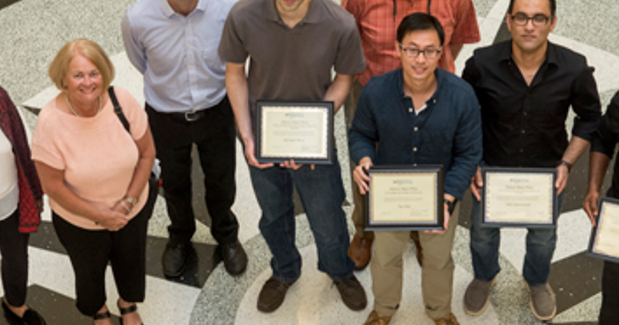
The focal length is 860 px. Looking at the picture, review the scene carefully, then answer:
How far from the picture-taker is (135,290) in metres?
4.42

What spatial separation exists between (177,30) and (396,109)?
1.18 m

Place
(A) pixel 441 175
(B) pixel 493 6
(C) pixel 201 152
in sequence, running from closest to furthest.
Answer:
(A) pixel 441 175 → (C) pixel 201 152 → (B) pixel 493 6

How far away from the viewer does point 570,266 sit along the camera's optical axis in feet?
15.8

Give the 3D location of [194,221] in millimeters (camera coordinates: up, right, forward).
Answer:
(-346, -674, 5080)

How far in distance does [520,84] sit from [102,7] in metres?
3.73

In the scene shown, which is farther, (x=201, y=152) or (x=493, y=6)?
(x=493, y=6)

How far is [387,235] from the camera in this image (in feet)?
13.4

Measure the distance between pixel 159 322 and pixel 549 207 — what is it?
218 cm

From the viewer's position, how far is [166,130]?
4.46 metres

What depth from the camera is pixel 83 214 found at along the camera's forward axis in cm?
389

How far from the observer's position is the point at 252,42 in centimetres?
393

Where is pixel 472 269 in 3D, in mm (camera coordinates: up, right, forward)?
(-617, 938, 4862)

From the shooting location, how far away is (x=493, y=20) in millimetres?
6156

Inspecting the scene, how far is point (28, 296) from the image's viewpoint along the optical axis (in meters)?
4.85

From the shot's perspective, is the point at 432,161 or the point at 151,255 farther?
the point at 151,255

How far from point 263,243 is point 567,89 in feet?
6.91

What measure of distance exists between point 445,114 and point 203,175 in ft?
6.49

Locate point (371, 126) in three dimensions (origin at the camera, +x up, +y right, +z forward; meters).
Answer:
(0.16, 0.29, 3.92)

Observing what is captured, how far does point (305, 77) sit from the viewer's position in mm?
3955

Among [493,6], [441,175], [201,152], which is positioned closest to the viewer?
[441,175]

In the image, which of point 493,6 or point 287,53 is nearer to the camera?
point 287,53

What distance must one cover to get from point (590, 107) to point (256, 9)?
1586 millimetres
